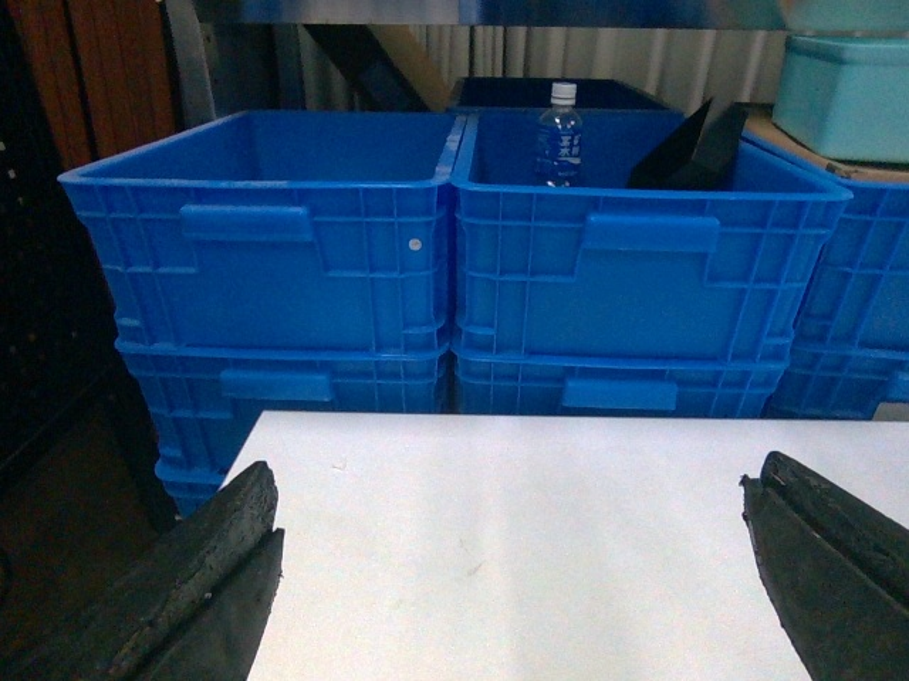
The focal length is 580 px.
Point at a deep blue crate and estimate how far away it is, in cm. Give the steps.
Pixel: (541, 386)
Opposite edges: (458, 381), (770, 395)
Size in the image = √((770 − 458)² + (395 − 381)²) = 312 px
Actual size ≈ 29.6 cm
Depth = focal length × actual size / size in the image = 580 × 29.6 / 312 = 55.0 cm
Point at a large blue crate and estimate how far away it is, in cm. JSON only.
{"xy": [206, 396], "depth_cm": 55.2}
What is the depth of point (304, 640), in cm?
34.1
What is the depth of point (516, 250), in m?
0.472
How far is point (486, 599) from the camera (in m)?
0.367
